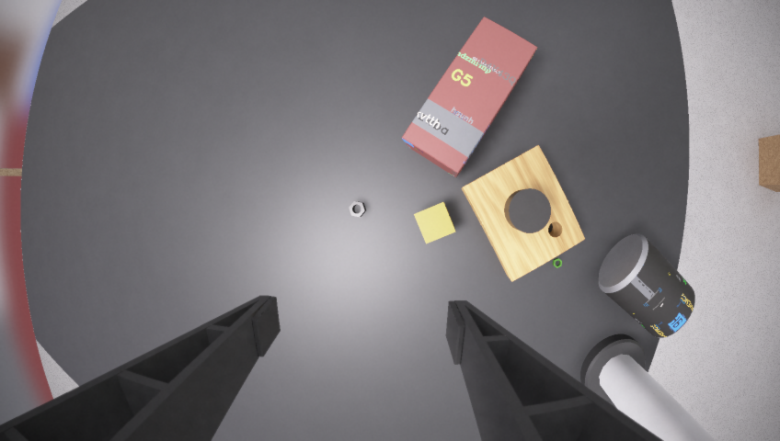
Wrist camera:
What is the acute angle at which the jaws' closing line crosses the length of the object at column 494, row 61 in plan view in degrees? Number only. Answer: 57
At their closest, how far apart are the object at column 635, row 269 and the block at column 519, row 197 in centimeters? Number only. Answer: 4.8
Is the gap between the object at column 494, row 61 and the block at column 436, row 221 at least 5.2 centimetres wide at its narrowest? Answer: No.
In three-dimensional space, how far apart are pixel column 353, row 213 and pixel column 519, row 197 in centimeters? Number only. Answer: 17.6
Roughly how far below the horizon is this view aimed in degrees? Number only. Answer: 79
